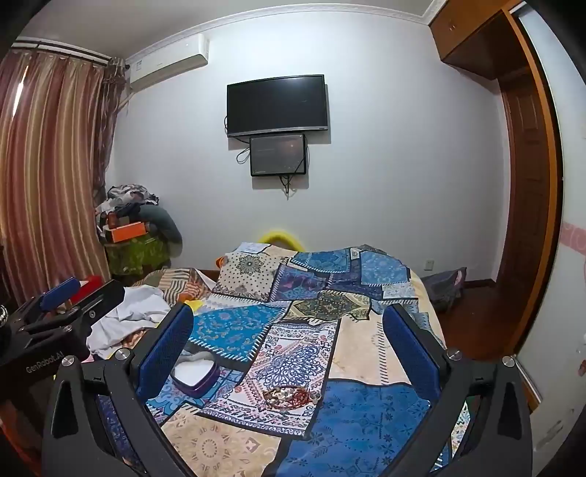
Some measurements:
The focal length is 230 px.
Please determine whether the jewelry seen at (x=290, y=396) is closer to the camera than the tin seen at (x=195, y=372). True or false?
True.
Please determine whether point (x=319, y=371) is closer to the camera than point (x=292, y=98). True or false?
True.
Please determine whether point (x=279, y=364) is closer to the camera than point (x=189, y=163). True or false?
True.
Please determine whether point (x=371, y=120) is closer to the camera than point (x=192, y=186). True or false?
True.
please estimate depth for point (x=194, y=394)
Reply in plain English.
Its depth is about 12.1 inches.
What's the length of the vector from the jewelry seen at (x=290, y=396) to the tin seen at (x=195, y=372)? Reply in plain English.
It comes to 7.3 inches.
